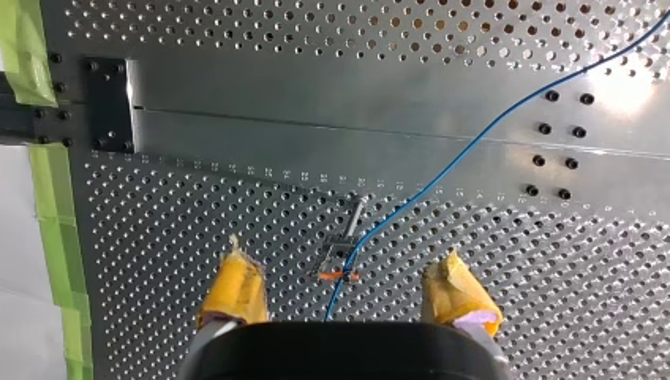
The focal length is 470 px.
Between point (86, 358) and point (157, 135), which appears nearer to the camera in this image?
point (157, 135)

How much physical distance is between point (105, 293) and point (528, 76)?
0.539 m

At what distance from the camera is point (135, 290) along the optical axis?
1.922 ft

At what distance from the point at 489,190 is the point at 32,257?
0.550 meters

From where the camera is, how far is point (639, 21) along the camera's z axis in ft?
1.328

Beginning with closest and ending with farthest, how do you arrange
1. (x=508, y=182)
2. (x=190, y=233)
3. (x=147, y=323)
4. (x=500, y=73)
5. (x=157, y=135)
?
(x=500, y=73) → (x=508, y=182) → (x=157, y=135) → (x=190, y=233) → (x=147, y=323)

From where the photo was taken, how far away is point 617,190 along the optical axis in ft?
1.489

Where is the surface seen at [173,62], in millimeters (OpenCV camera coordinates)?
(-166, -142, 483)

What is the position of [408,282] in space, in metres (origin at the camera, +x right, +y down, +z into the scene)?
(0.079, 0.087, 0.522)

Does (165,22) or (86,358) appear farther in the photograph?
(86,358)

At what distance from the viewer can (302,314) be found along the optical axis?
55.9 cm

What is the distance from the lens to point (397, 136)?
471 mm

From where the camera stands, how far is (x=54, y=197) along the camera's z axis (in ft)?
1.835

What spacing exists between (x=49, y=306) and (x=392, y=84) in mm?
517

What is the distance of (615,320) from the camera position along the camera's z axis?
497mm

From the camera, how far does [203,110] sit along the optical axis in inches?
19.48

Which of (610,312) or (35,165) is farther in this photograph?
(35,165)

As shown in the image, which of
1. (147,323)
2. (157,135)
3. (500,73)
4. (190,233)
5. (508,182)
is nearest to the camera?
(500,73)

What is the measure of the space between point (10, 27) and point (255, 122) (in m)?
0.273

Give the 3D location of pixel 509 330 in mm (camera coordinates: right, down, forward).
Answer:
(189, 138, 522)

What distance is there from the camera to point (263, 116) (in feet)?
1.596

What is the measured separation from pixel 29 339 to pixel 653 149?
772 mm

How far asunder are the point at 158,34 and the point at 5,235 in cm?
33.4
